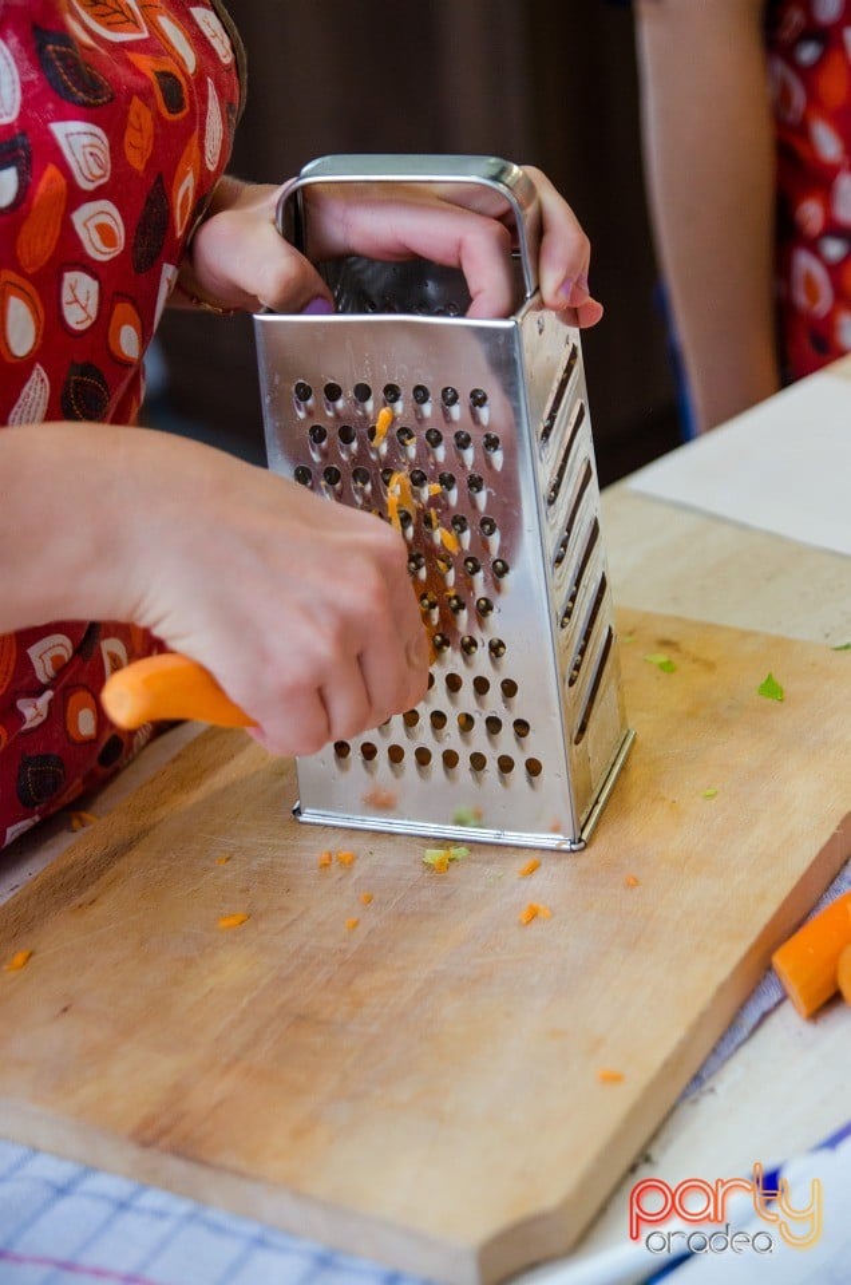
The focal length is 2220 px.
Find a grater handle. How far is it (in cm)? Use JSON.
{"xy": [420, 174], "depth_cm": 70.1}
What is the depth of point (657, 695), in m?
0.828
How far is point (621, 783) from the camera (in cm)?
77.4
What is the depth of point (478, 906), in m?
0.721
